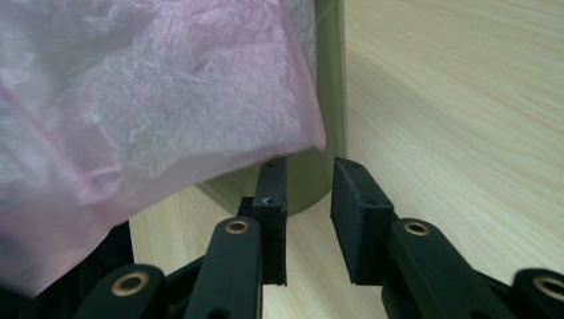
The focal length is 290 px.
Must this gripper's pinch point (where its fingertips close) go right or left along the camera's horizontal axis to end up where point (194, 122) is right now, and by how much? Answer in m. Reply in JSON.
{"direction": "left", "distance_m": 0.048}

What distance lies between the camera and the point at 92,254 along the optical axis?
404mm

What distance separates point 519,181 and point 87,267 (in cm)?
49.4

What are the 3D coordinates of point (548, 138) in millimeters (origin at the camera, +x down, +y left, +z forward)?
(-18, -235, 253)

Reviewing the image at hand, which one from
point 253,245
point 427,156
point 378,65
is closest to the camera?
point 253,245

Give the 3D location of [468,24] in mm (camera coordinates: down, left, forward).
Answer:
(-175, -242, 371)

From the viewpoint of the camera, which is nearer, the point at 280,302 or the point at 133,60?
the point at 133,60

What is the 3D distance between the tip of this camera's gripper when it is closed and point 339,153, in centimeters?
14.9

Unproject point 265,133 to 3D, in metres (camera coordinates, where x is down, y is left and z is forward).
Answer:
(-0.010, 0.007, 0.118)

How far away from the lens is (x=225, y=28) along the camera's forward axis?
0.429 feet

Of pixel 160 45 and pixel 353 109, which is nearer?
pixel 160 45

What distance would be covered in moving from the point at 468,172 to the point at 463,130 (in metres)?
0.048

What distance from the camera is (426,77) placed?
0.336 meters

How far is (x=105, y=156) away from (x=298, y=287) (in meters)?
0.180

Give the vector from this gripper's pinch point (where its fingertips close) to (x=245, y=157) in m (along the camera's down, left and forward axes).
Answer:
(-0.007, 0.024, 0.006)

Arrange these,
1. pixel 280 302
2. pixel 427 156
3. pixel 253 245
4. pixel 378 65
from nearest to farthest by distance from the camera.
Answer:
pixel 253 245 → pixel 280 302 → pixel 427 156 → pixel 378 65

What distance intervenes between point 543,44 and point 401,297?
395 mm

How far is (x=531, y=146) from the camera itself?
25.3cm

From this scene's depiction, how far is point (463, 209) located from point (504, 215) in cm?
2.8

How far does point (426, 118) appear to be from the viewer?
302mm

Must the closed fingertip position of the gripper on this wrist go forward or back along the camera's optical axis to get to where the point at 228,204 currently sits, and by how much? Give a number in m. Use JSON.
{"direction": "forward", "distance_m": 0.142}

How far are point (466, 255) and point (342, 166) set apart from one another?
0.609 ft

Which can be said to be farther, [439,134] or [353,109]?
[353,109]

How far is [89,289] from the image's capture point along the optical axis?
1.167 feet

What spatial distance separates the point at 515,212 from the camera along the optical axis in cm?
22.7

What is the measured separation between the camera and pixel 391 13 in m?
0.432

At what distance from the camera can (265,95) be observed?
0.135 meters
